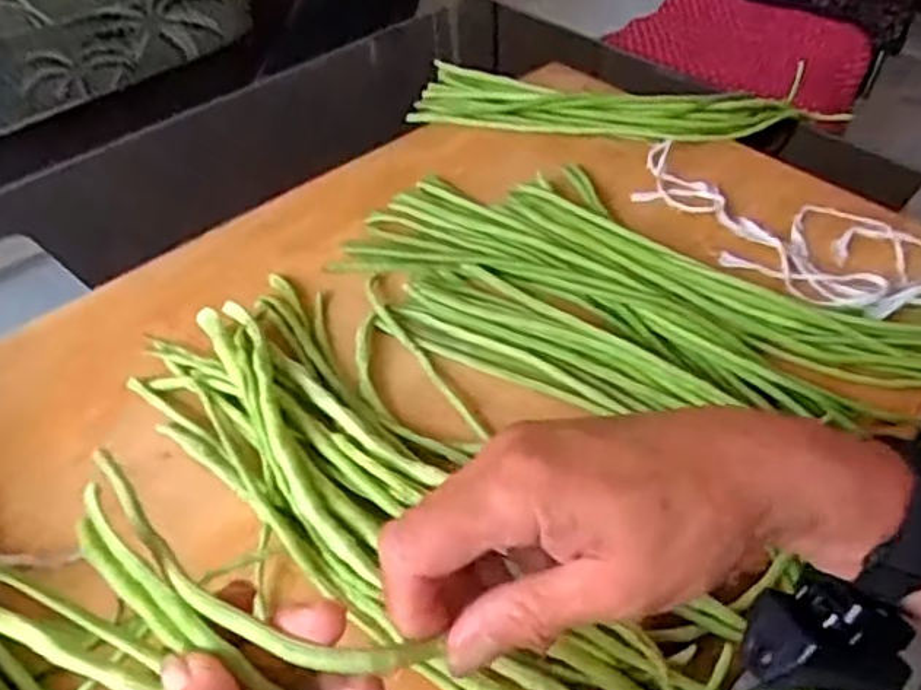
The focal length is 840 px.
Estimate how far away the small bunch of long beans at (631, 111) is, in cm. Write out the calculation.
Edges: (428, 84), (810, 117)
Physical span ≈ 37.8 cm
Span in the image = sqrt((810 - 428)^2 + (117 - 84)^2) = 383 px
Depth = focal length * physical span / span in the image = 840 * 37.8 / 383 = 82.9 cm
